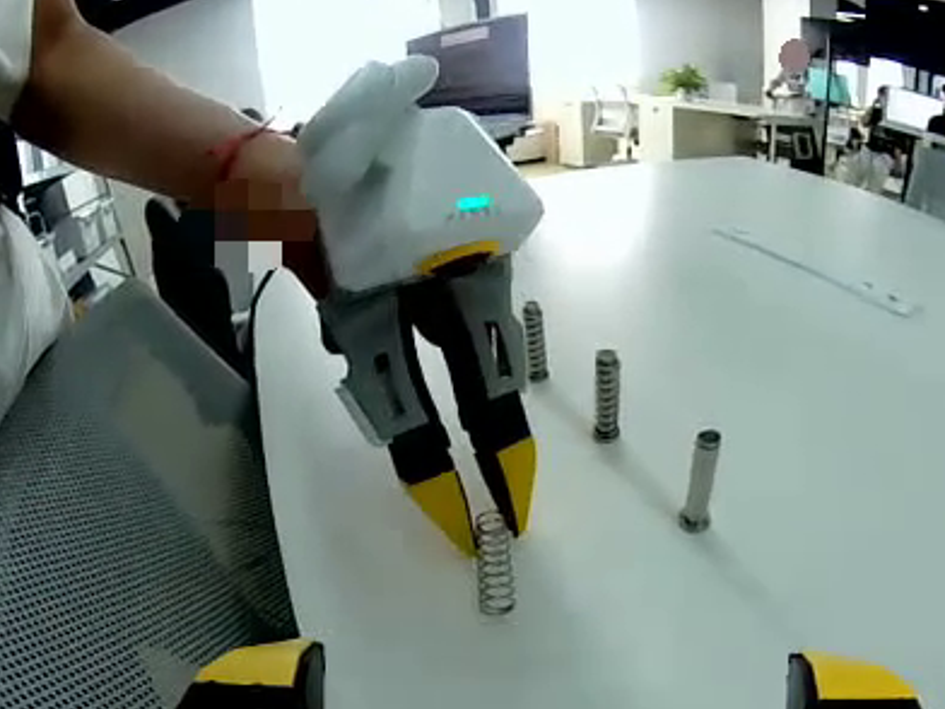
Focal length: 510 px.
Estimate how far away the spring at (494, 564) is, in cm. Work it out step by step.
Physical size: about 4.8 cm
Edge pixels: (491, 511), (498, 615)
Apparent size = sqrt((498 - 491)^2 + (615 - 511)^2) = 104 px
Distance from the camera = focal length * physical size / apparent size = 510 * 4.8 / 104 = 23.5 cm
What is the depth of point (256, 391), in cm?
40.1
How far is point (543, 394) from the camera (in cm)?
35.1
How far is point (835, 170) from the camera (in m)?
3.613
